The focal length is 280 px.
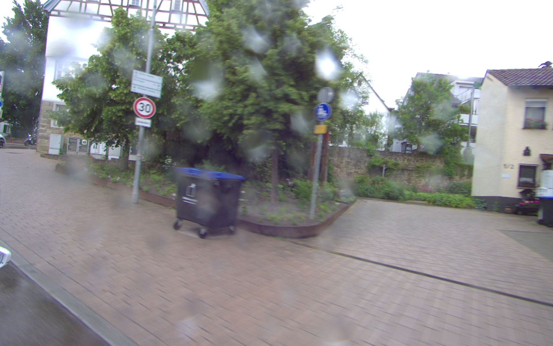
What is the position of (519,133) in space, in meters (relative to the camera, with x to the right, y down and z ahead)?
(12.05, -2.25, 14.15)

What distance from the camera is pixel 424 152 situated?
31326 millimetres

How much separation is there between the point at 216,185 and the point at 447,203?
15.5m

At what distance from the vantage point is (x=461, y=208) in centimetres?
1604

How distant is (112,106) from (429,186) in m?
23.5

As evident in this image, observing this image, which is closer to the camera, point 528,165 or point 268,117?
point 268,117

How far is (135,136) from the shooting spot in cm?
1191

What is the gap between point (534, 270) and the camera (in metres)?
5.05

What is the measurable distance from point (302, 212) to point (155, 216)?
4.02 meters

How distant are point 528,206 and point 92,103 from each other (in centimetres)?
2016

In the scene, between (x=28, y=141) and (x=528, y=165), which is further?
(x=28, y=141)

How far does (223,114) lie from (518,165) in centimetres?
1500

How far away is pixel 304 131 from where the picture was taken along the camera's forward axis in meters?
7.47

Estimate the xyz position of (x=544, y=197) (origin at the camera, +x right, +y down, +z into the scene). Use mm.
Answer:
(8668, 531, 9224)

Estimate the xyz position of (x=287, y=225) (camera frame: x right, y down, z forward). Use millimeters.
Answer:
(225, 998, 6582)

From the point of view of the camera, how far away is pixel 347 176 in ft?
96.7

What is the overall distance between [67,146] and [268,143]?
1990cm

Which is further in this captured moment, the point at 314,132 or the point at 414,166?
the point at 414,166

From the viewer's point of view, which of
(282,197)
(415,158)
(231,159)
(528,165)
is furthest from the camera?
(415,158)

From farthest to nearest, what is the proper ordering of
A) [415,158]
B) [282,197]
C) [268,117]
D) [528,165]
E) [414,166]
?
1. [415,158]
2. [414,166]
3. [528,165]
4. [282,197]
5. [268,117]

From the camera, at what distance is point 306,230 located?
21.3 ft

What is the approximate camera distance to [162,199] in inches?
343

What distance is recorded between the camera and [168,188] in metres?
10.3
